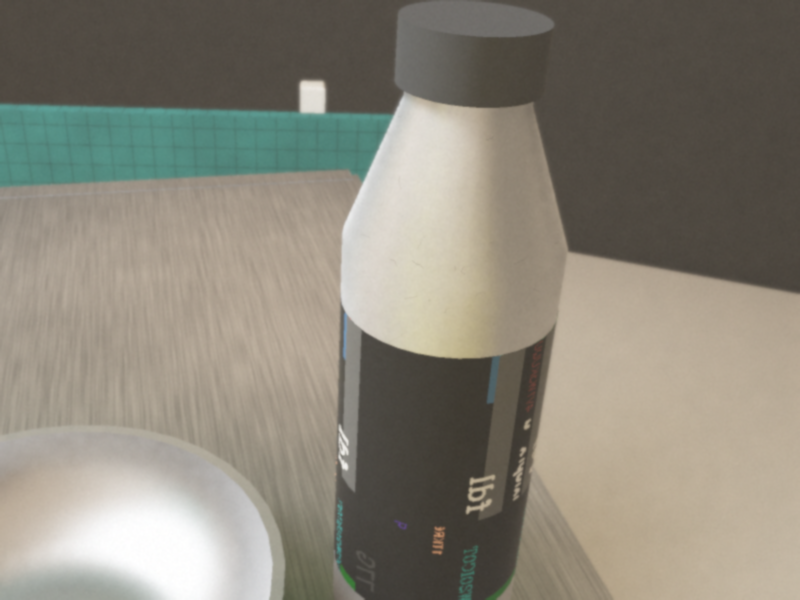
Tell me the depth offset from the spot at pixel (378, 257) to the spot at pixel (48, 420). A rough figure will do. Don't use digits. one hundred twenty-three millimetres
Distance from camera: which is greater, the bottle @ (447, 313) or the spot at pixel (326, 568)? the spot at pixel (326, 568)
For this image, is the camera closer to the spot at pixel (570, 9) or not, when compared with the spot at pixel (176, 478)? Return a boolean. false
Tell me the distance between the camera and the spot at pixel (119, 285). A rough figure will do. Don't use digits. three hundred eighty-six millimetres
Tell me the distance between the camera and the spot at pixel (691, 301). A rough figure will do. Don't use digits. three thousand two hundred eight millimetres
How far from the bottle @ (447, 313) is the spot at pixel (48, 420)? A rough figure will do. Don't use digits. one hundred eighty-three millimetres
